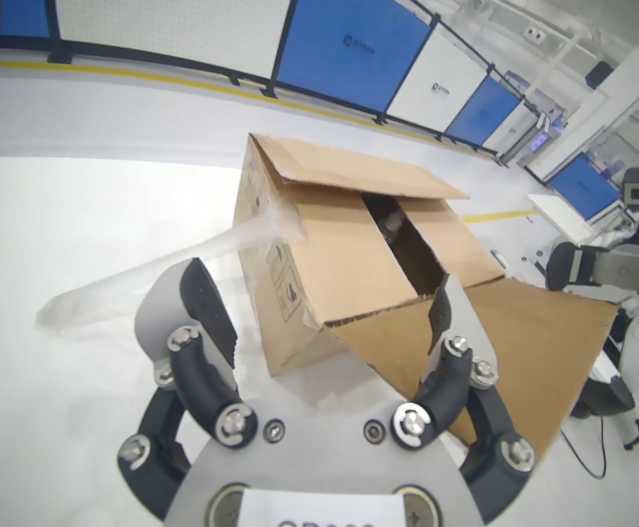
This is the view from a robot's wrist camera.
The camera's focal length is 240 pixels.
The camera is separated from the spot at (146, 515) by 0.177 meters.
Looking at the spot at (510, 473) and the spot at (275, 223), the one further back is the spot at (275, 223).
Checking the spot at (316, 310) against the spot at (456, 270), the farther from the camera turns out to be the spot at (456, 270).
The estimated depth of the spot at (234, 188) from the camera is 0.434 meters.
